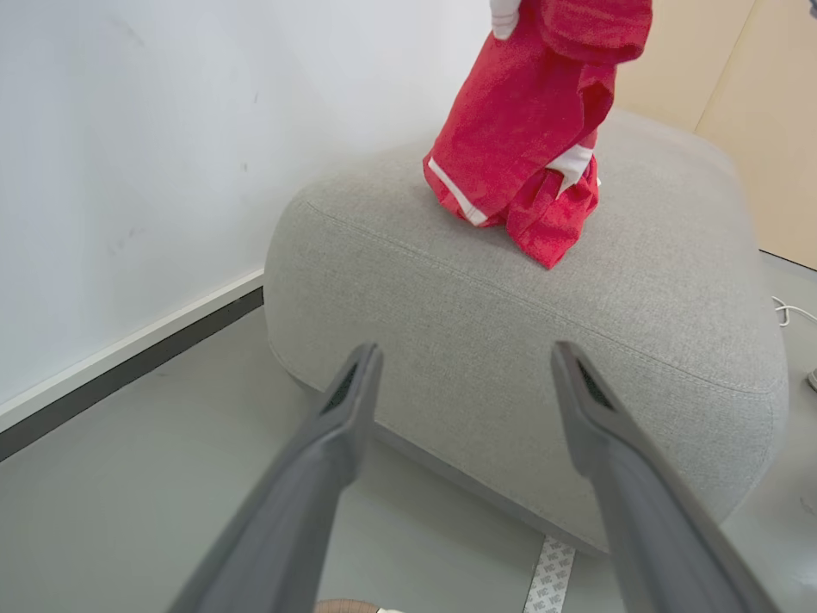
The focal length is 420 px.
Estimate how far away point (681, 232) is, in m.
0.456
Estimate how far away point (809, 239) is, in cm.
144.3
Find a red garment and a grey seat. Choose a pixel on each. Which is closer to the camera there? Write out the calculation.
Red garment: at (522, 139), depth ~ 32.9 cm
Grey seat: at (664, 295), depth ~ 37.1 cm
Depths: 32.9 < 37.1
Closer to the camera: red garment
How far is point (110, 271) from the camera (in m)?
0.498
